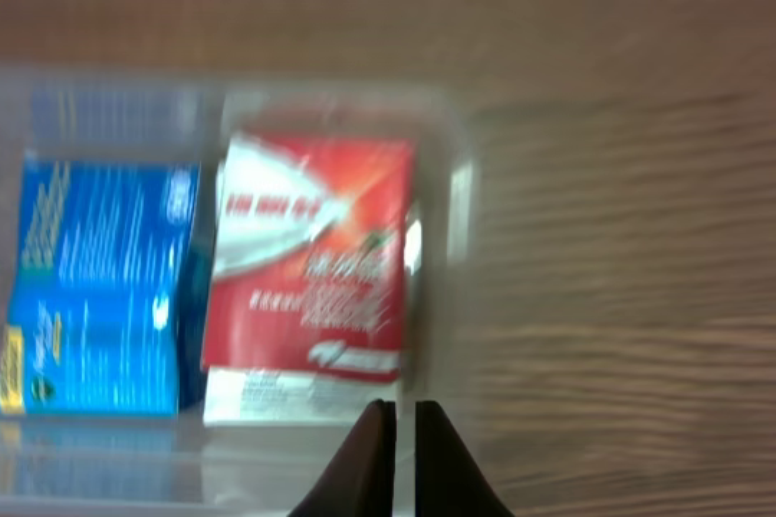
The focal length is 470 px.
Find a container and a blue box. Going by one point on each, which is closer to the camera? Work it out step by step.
Container: at (76, 466), depth ≈ 23.1 cm
Blue box: at (105, 220), depth ≈ 20.4 cm
Compare the depths: 20.4 < 23.1
Closer: blue box
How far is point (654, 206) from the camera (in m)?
0.239
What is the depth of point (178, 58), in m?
0.247
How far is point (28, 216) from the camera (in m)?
0.206
